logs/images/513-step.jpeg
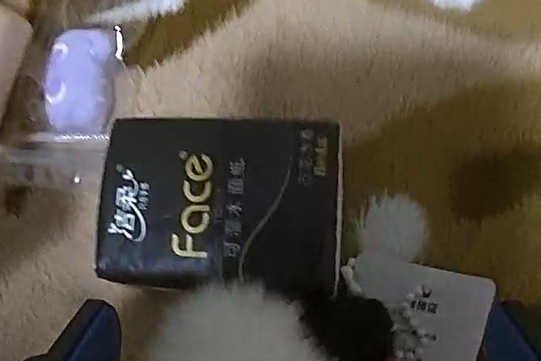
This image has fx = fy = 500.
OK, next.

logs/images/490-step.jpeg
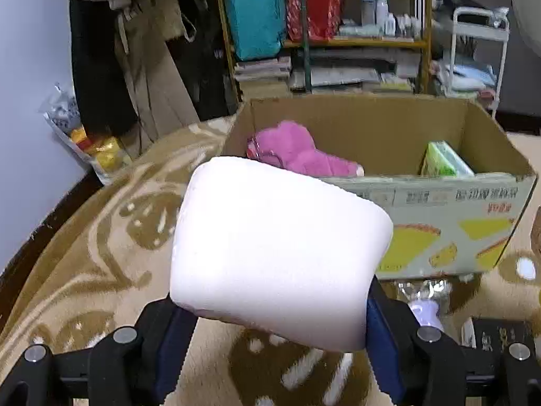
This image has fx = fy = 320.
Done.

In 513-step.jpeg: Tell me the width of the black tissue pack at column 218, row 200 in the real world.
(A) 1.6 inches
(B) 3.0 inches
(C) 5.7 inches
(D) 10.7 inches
(A)
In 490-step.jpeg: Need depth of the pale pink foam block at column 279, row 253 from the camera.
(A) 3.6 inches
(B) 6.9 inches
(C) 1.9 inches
(A)
